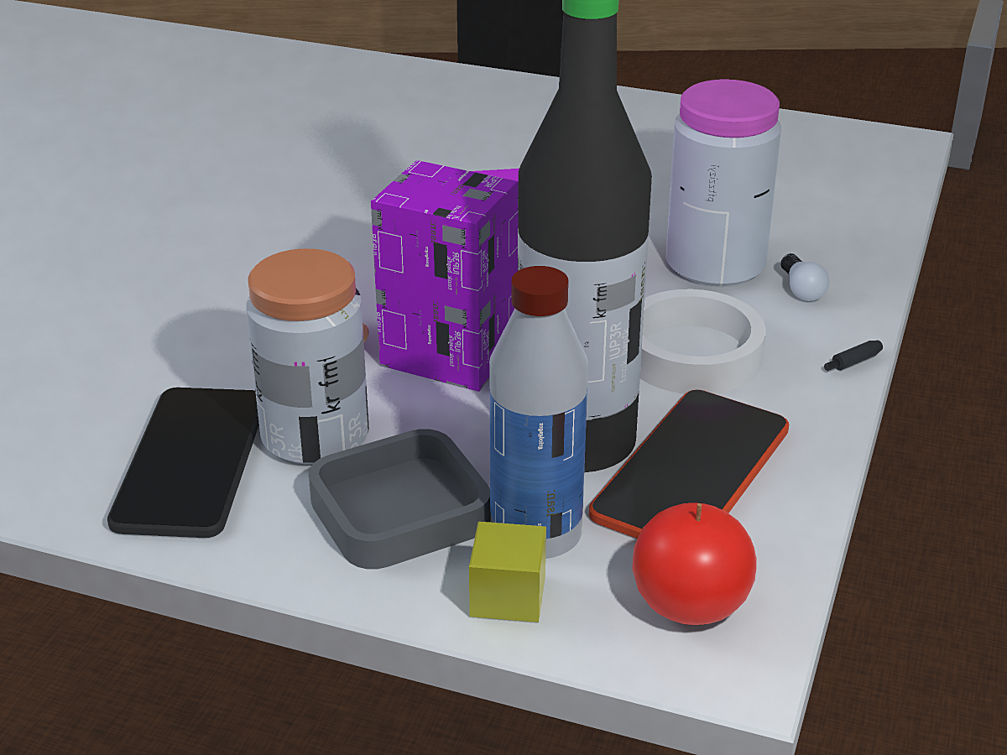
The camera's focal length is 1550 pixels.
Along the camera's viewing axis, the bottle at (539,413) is 82.9 cm out.
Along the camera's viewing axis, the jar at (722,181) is 108.3 cm out.
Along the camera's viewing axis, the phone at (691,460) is 95.1 cm out.
